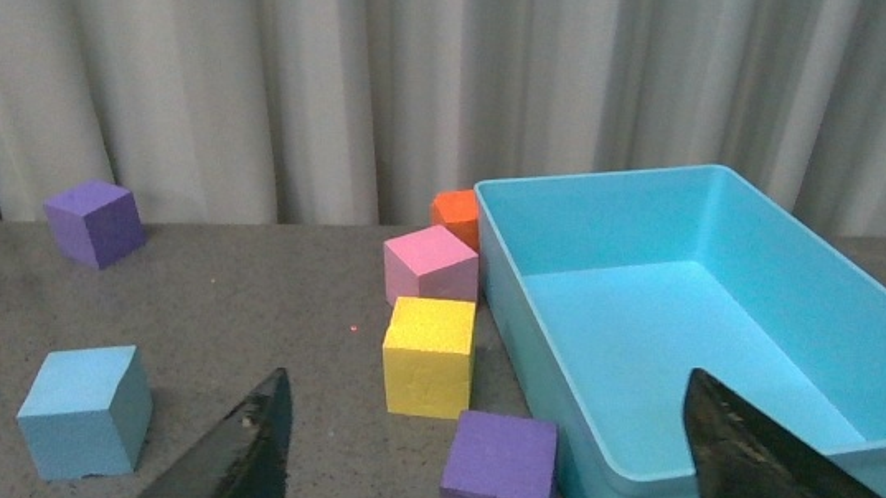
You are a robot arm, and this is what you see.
1. For grasp planning: is the width of the light-blue foam cube at (84, 413) less than 4 centimeters? (yes/no)
No
2. Centring the light-blue foam cube at (84, 413) horizontally in the frame: does it need to travel right or left?
right
